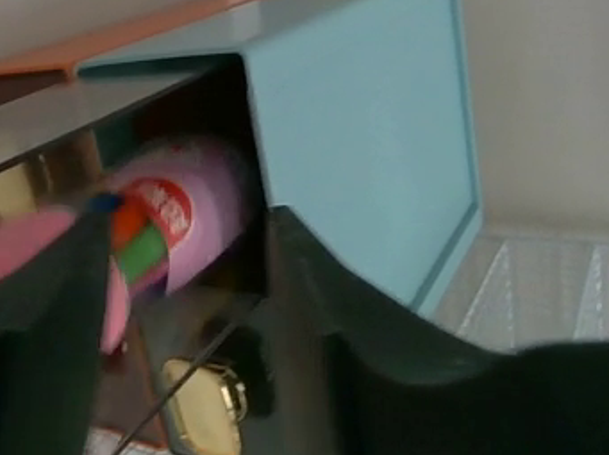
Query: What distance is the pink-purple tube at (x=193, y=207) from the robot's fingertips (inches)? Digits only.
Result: 2.1
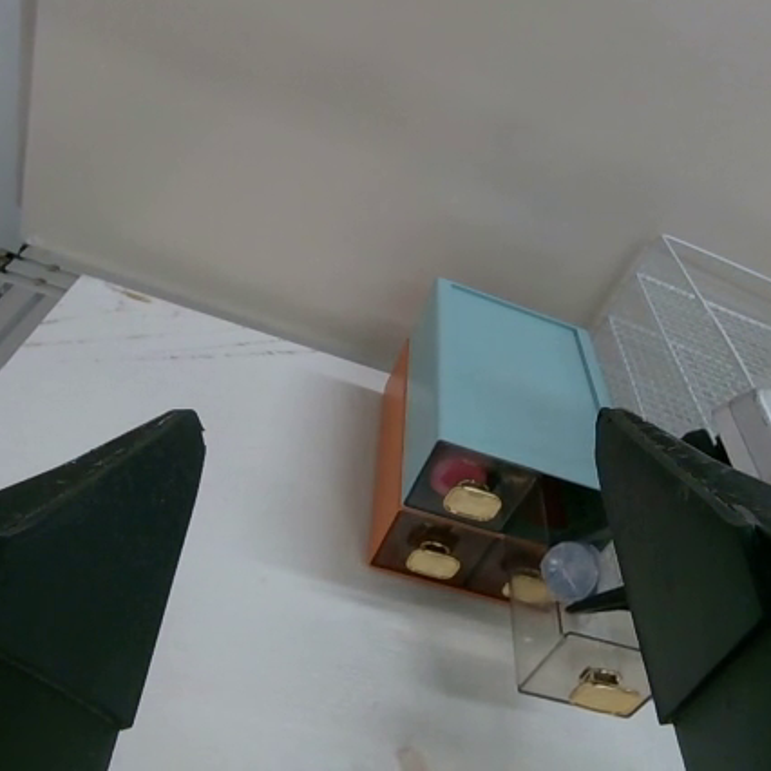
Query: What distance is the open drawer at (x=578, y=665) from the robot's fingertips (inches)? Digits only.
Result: 12.8
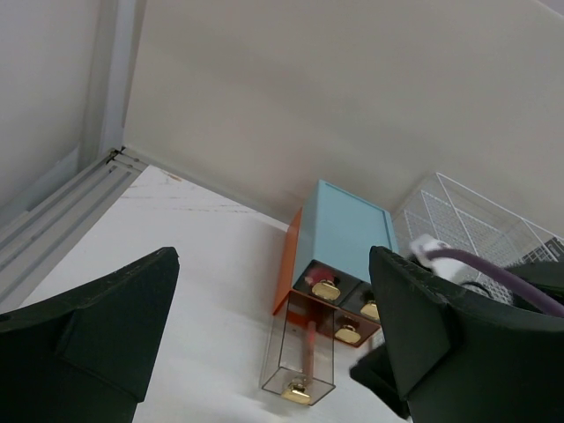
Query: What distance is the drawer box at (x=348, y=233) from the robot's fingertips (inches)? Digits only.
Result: 17.0
